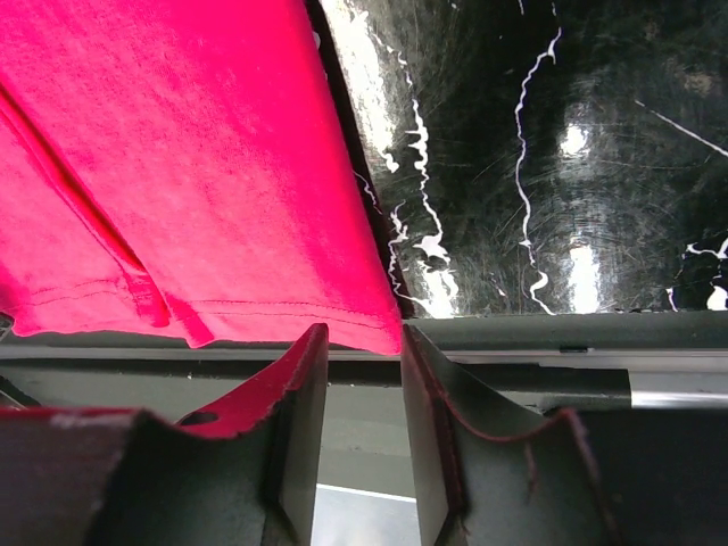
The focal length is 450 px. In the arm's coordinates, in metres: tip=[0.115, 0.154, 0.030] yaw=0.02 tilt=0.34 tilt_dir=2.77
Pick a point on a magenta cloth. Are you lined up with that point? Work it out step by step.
Magenta cloth: at (180, 199)
Spot straight below the gripper: (377, 303)
Offset right in the image ~ -0.073 m
Offset up in the image ~ 0.029 m
Image right, in the arm's axes = (cos(yaw), sin(yaw)) = (cos(0.02), sin(0.02)) = (1.000, 0.020)
Image up, in the arm's axes = (-sin(yaw), cos(yaw)) = (-0.020, 1.000)
Move = offset right * image right + offset up * image up = -0.073 * (1.000, 0.020) + 0.029 * (-0.020, 1.000) = (-0.074, 0.028) m
New position = tip + move = (0.115, 0.154) + (-0.074, 0.028) = (0.041, 0.182) m
Distance to move = sqrt((-0.074)**2 + 0.028**2) = 0.079 m
Lined up (within 0.02 m)? 0.079 >= 0.02, so no
